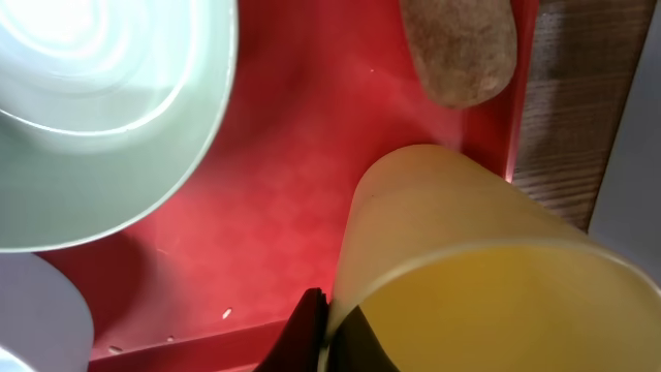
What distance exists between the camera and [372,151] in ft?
0.460

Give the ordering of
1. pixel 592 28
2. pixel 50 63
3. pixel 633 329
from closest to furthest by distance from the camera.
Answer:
pixel 633 329
pixel 50 63
pixel 592 28

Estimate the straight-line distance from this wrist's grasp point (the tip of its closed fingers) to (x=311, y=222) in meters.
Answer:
0.060

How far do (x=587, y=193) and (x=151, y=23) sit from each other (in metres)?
0.209

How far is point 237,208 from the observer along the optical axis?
14.3cm

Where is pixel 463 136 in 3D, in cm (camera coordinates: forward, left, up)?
(14.3, -5.6, 2.2)

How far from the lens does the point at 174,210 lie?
0.457ft

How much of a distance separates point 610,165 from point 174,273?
0.216 metres

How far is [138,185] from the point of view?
9.4cm

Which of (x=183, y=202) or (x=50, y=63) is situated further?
(x=183, y=202)

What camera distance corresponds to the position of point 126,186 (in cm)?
9.7

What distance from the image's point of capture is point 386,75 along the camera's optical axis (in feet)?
0.418

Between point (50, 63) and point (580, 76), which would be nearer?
point (50, 63)

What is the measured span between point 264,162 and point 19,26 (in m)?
0.087

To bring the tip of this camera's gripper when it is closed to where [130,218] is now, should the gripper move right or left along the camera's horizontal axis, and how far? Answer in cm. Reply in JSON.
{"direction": "left", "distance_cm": 5.0}

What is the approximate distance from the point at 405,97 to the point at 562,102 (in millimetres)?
73

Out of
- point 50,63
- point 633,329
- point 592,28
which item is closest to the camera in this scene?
point 633,329

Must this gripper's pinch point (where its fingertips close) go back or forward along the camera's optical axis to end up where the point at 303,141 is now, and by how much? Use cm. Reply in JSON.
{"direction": "forward", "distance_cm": 3.9}

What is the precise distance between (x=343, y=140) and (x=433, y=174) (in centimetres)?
4.5

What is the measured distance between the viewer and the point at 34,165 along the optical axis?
0.106m

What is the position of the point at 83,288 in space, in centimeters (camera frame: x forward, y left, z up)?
(14.9, 11.1, -4.6)

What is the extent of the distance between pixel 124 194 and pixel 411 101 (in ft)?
0.344

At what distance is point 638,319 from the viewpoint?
0.085 metres

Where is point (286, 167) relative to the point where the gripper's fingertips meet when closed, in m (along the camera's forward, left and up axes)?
(0.043, 0.017, 0.042)

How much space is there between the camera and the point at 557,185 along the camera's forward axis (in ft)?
0.546

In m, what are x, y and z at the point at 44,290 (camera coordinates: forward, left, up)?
(0.127, 0.110, -0.040)

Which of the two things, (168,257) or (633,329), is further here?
(168,257)
